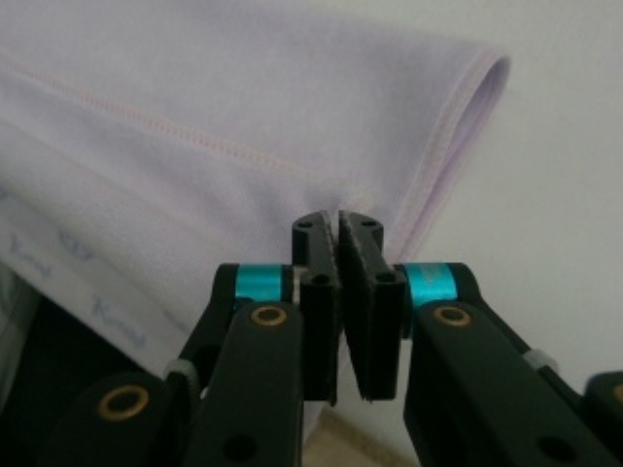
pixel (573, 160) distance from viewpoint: 14.3 cm
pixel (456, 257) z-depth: 13.4 cm
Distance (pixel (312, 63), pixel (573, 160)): 9.8 cm
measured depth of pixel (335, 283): 7.8 cm
